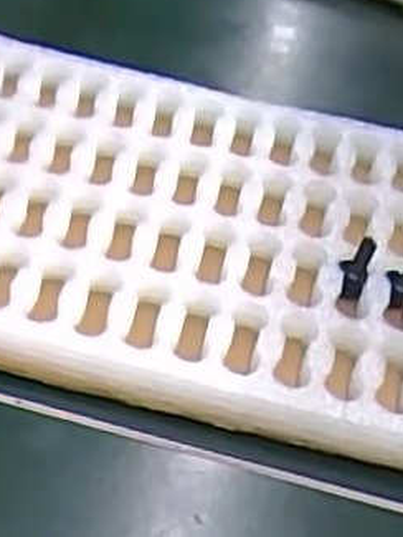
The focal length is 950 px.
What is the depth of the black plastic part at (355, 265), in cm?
40.8
